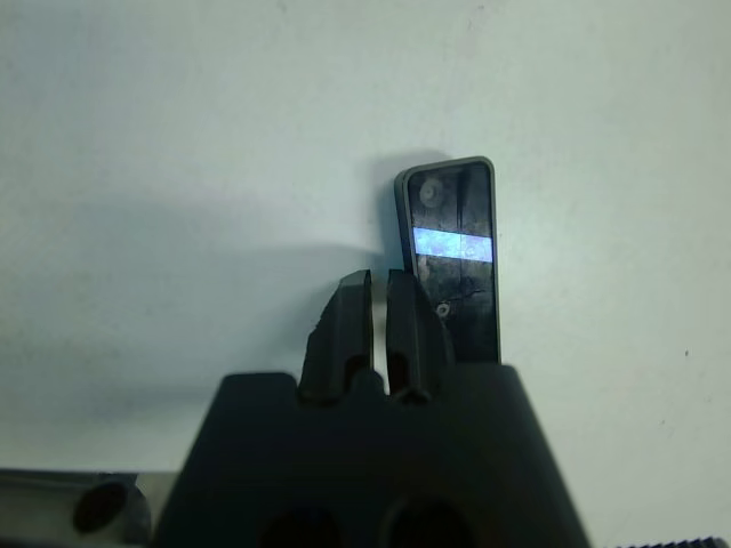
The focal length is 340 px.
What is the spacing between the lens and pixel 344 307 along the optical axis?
0.09 m

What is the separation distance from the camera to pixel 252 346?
0.12 meters

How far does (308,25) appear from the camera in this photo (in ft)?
0.30

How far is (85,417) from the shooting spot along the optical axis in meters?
0.11

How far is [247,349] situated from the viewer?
0.12m

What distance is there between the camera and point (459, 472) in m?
0.05

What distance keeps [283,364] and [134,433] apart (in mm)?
58

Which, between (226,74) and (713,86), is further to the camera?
(713,86)

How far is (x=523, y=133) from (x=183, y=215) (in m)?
0.11

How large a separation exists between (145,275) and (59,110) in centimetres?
4.9

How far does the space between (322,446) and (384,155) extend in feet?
0.29

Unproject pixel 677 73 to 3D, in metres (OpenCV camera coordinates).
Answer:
(0.105, -0.077, 0.115)

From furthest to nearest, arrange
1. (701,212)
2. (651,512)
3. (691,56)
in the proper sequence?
1. (651,512)
2. (701,212)
3. (691,56)

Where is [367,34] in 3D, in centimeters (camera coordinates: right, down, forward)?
(-0.3, -7.3, 9.6)

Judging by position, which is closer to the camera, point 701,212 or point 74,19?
point 74,19

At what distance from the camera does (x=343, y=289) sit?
9.8cm

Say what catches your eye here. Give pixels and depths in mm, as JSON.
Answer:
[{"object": "white worktop", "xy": [171, 125], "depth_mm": 94}]

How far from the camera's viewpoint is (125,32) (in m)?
0.09
